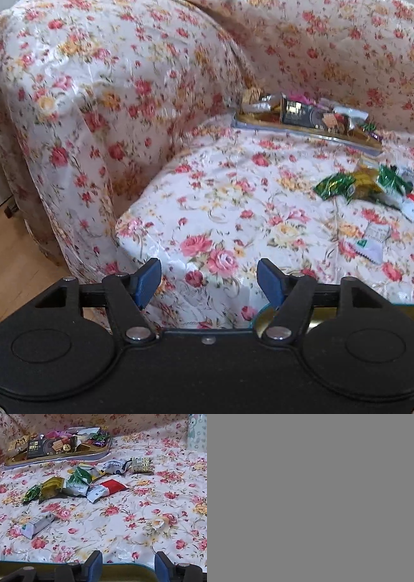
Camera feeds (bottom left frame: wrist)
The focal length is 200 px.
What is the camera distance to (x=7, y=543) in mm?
287

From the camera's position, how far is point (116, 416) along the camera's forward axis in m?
0.596

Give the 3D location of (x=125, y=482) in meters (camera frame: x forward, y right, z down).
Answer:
(0.399, 0.042, -0.030)

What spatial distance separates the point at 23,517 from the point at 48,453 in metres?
0.218

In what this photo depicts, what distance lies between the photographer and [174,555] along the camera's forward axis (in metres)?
0.234

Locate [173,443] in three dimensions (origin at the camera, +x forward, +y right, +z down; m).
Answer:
(0.586, 0.209, -0.169)

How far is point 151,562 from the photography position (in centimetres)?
23.1

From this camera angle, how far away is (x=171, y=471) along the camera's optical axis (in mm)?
413

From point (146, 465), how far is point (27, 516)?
256mm

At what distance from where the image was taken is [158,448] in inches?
21.77

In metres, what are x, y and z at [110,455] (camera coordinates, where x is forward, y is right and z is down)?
(0.499, 0.015, -0.104)

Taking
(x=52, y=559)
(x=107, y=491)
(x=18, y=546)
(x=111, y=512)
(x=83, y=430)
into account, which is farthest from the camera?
(x=83, y=430)

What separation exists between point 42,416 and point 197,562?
0.640m

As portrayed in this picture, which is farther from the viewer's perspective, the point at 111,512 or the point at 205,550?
the point at 111,512

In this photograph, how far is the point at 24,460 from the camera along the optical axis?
0.512m

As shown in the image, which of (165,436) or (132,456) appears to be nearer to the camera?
(132,456)

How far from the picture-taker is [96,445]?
0.504m

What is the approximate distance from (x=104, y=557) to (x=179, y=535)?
0.347 feet

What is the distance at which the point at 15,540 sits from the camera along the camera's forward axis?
29.3 cm

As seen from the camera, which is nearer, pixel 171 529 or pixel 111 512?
pixel 171 529

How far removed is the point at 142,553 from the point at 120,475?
222 mm

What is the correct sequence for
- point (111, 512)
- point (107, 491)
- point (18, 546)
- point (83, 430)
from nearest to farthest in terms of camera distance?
point (18, 546), point (111, 512), point (107, 491), point (83, 430)

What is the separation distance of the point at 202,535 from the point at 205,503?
7.5 cm
